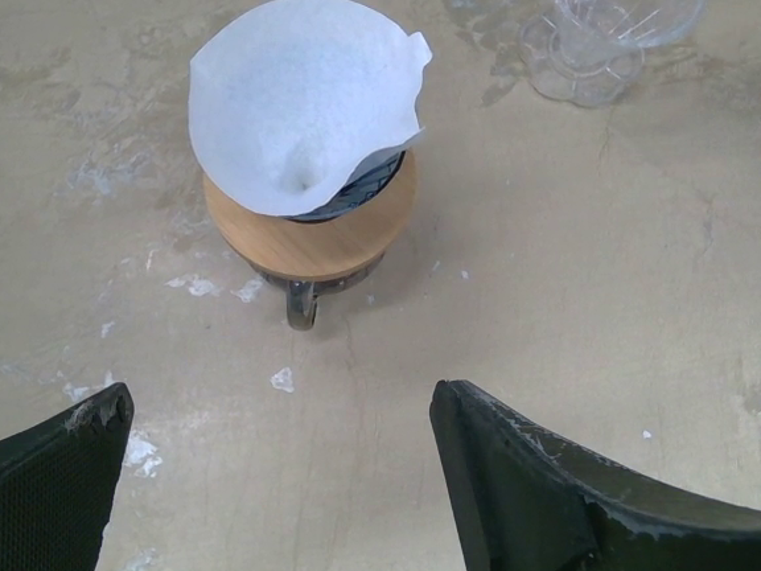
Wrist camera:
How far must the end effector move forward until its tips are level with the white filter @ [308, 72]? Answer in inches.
Approximately 7.6 inches.

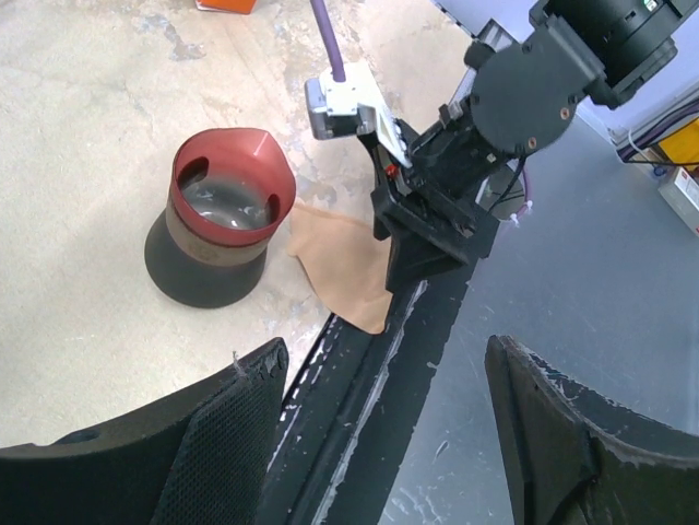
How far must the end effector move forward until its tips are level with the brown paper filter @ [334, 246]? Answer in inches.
Approximately 9.3 inches.

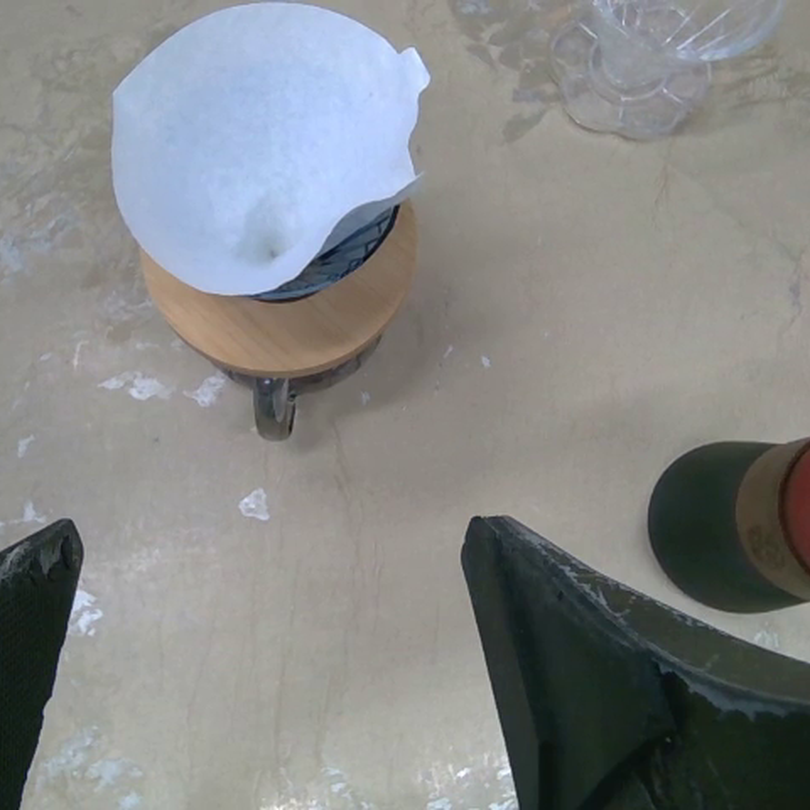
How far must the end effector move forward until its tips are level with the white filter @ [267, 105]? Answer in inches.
Approximately 7.4 inches.

